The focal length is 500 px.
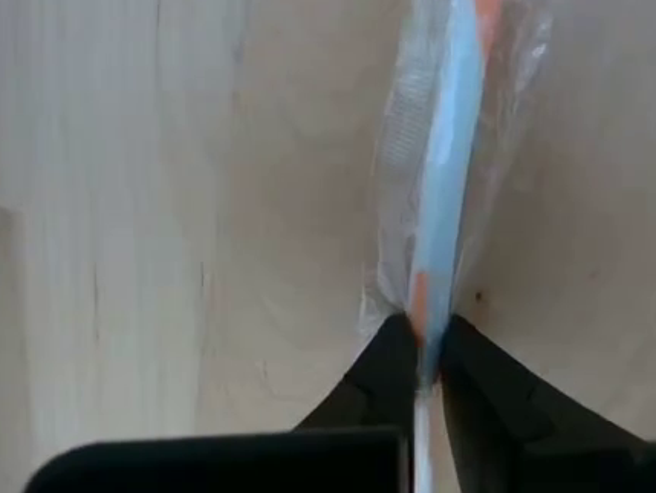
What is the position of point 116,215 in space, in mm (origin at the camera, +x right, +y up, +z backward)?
(-41, 6, -102)

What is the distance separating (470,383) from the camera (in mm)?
76

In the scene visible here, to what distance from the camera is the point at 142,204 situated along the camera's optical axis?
100mm

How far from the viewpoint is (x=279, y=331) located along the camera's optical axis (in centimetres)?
10.4

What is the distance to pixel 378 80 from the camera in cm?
8.0

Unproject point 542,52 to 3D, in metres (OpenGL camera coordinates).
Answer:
(0.033, 0.030, -0.073)

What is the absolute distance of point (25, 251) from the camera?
111 millimetres

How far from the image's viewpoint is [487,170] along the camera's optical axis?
0.270 feet

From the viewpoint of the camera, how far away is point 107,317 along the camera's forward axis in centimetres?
11.3

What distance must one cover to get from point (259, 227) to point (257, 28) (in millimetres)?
35

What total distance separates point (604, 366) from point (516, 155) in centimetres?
4.6

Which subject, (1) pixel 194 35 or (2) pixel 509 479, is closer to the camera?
(2) pixel 509 479

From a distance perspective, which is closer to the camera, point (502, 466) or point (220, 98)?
point (502, 466)

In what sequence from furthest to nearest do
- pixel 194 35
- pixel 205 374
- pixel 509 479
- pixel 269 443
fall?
pixel 205 374
pixel 194 35
pixel 509 479
pixel 269 443

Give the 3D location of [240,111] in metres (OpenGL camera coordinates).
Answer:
(-0.015, 0.023, -0.088)

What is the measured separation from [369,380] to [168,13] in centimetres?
6.7

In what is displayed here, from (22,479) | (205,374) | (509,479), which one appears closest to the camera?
(509,479)

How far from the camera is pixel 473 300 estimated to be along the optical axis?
9.2 centimetres

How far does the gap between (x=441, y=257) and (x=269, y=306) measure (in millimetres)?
36

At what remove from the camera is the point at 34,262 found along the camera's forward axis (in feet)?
0.365

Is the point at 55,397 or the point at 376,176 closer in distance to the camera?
the point at 376,176

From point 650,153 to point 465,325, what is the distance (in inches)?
1.74
